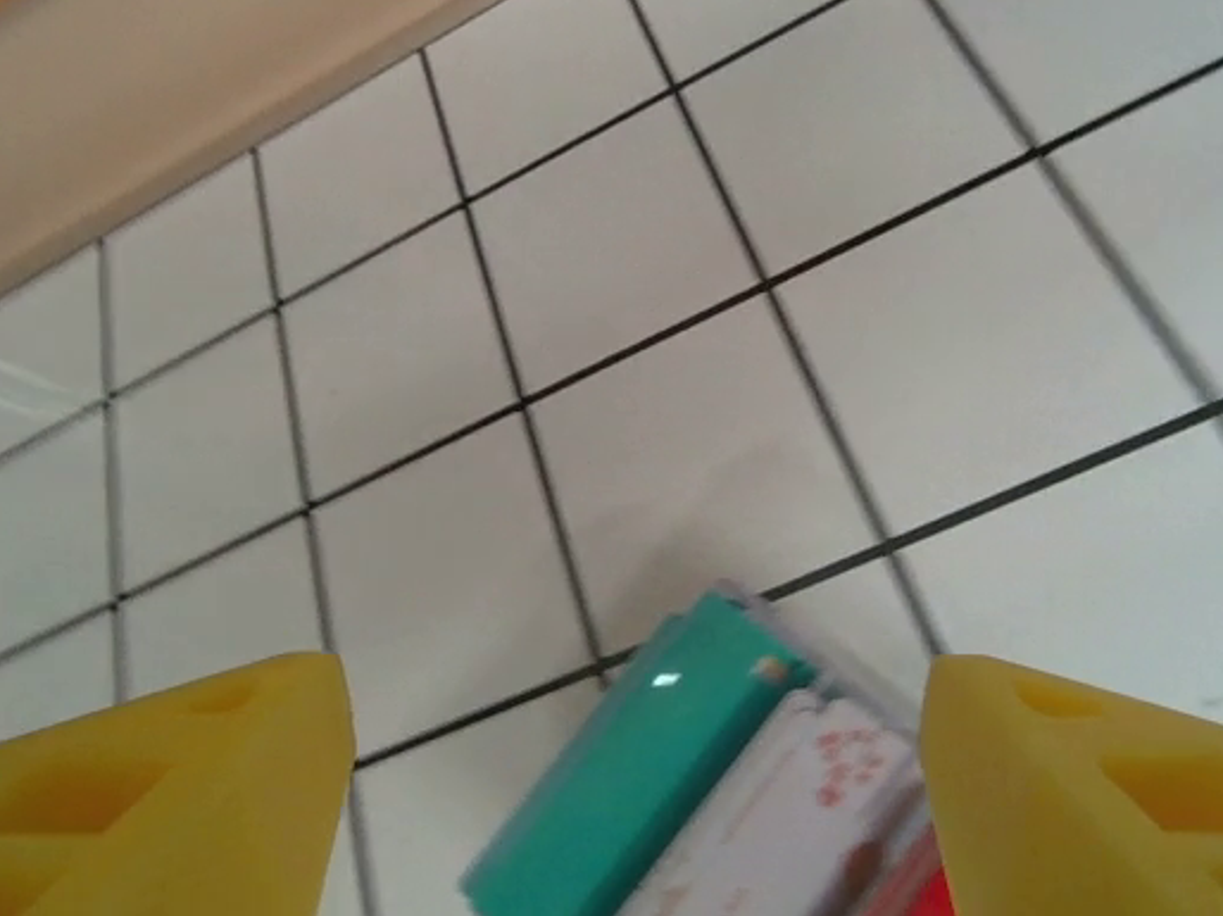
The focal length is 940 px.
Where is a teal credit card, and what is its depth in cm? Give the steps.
Position in the image: (698, 693)
Edge pixels: (578, 733), (684, 822)
Apparent size = sqrt((684 - 578)^2 + (822 - 733)^2) = 138 px
True size: about 3.2 cm
Depth = focal length * true size / apparent size = 940 * 3.2 / 138 = 21.8 cm
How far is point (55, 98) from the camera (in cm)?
45.7
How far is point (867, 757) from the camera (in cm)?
21.9
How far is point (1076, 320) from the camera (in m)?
0.29
